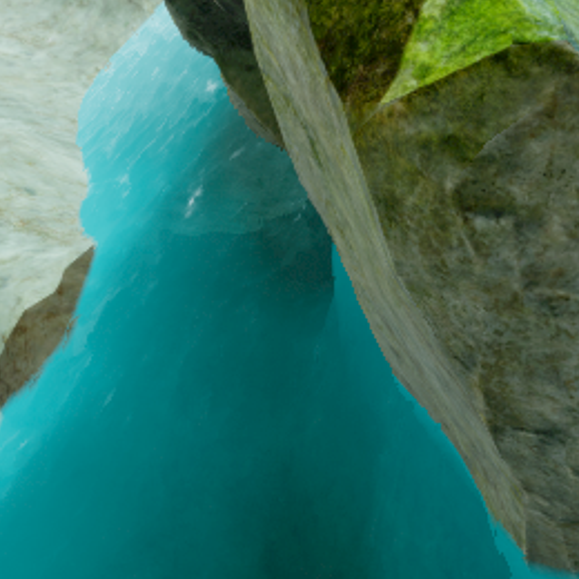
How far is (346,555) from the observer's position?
44.5ft

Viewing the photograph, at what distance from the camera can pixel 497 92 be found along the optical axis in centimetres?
360

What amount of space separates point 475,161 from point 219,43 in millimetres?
9025

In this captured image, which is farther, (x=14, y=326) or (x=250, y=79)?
(x=14, y=326)

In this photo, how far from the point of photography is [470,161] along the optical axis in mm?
3831

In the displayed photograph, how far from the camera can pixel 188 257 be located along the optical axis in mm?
20288

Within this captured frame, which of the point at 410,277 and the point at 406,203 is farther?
the point at 410,277

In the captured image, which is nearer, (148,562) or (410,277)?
(410,277)

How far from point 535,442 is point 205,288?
48.6ft

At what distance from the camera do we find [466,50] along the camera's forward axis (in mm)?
3669

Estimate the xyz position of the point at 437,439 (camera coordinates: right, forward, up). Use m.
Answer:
(2.05, 10.54, -2.00)

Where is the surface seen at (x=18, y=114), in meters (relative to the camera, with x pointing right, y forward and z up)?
(-10.59, 26.73, 6.90)

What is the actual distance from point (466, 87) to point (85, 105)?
93.8 feet

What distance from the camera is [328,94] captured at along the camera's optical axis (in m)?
4.82

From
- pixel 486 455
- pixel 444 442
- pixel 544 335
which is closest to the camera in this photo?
pixel 544 335

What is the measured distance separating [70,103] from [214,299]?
1492 cm

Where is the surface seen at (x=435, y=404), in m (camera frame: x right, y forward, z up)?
(1.56, 8.06, -1.16)

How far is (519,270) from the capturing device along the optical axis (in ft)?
13.8

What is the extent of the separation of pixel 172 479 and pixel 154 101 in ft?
65.5

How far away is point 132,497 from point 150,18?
23624mm

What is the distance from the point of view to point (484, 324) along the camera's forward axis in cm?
465

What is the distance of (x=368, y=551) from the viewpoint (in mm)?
12838

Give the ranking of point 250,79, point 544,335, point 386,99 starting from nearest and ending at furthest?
point 386,99
point 544,335
point 250,79
